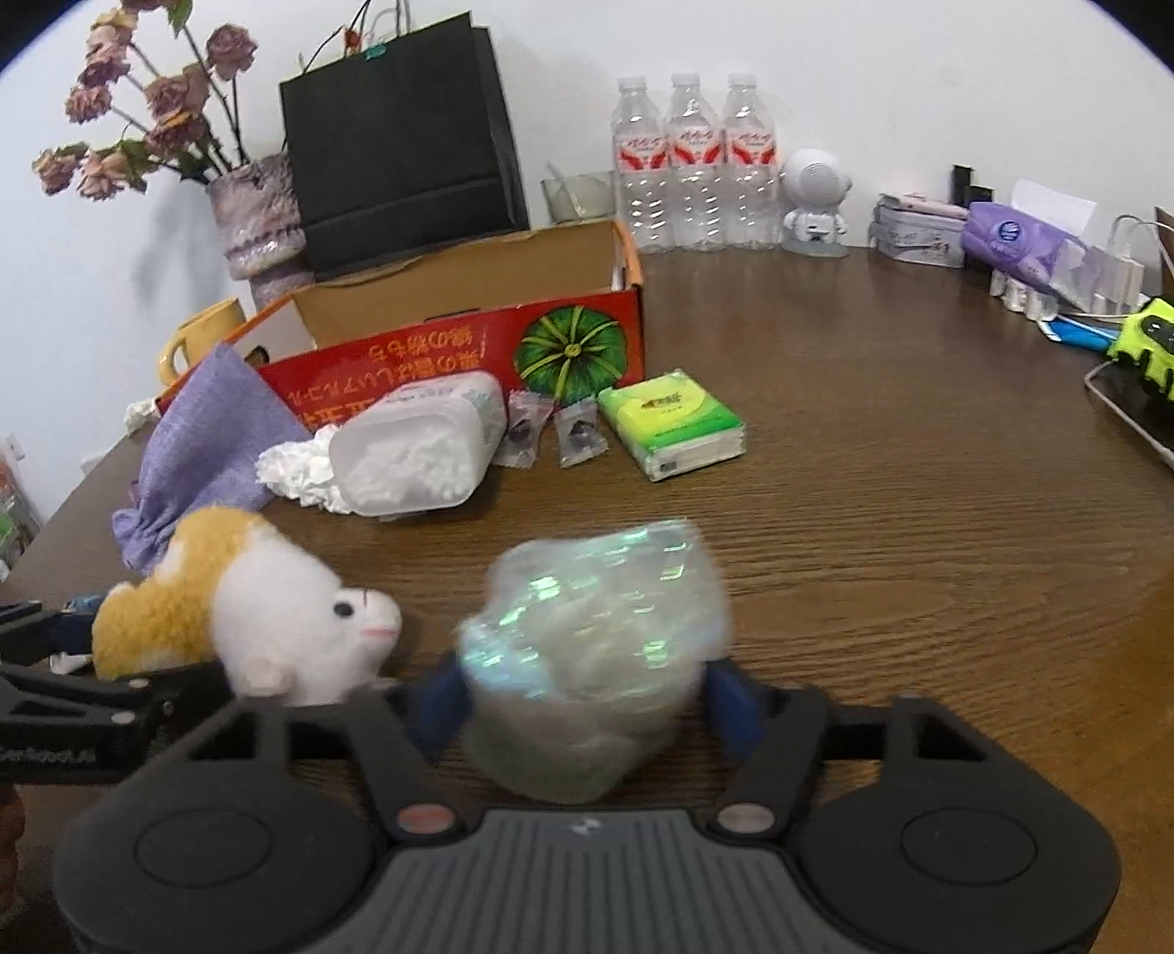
Tell me the width of the green tissue pack in the real world. 5.4cm
Work out how far the green tissue pack at column 672, row 426 is from the wooden table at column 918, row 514. 11.9cm
I'd like the distance from the camera to the wooden table. 20.8cm
